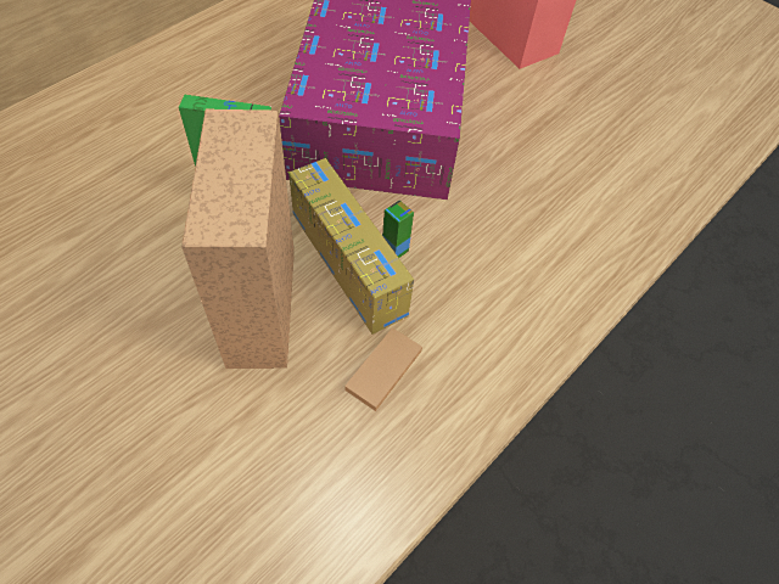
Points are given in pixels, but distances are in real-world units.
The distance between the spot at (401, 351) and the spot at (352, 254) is 8.6 centimetres.
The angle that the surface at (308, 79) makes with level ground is 0°.
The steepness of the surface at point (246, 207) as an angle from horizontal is 0°.
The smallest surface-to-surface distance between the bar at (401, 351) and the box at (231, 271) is 4.9 centimetres.
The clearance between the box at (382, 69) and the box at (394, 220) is 5.4 centimetres.
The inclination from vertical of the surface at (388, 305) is 0°.
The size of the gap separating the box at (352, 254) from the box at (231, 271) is 1.7 centimetres.
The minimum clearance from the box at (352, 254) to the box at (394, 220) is 1.6 centimetres.
